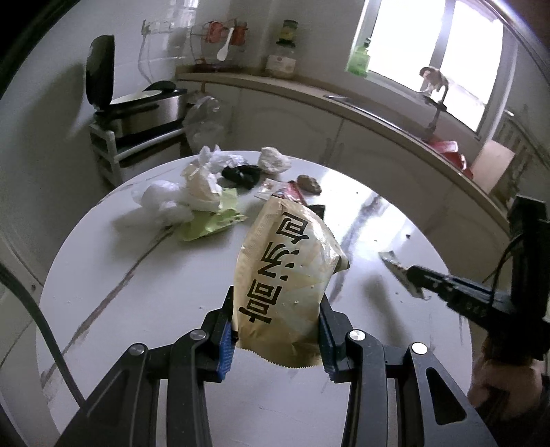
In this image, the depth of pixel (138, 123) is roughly 582 mm.
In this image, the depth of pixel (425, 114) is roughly 821 mm.
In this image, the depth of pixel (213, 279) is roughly 221 mm.
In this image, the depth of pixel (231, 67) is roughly 897 mm.
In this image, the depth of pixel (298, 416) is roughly 138 mm.
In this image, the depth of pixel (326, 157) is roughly 751 mm.
